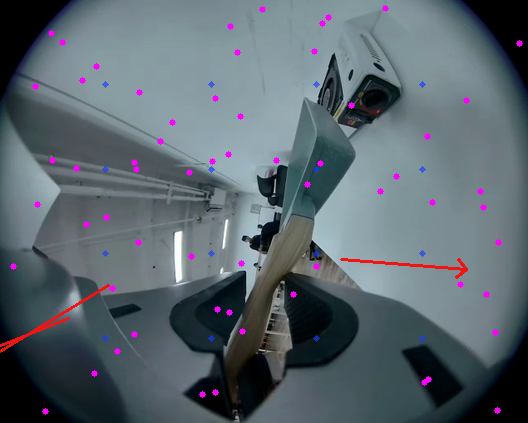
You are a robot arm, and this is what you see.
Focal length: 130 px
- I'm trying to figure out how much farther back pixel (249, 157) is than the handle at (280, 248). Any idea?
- 1.23 m
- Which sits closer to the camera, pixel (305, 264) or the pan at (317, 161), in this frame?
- the pan at (317, 161)
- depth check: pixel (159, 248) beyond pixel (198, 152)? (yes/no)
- yes
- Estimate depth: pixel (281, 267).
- 0.10 m
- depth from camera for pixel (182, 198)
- 2.37 m
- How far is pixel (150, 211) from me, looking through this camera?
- 2.32 m
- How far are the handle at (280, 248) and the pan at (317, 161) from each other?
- 0.07 m
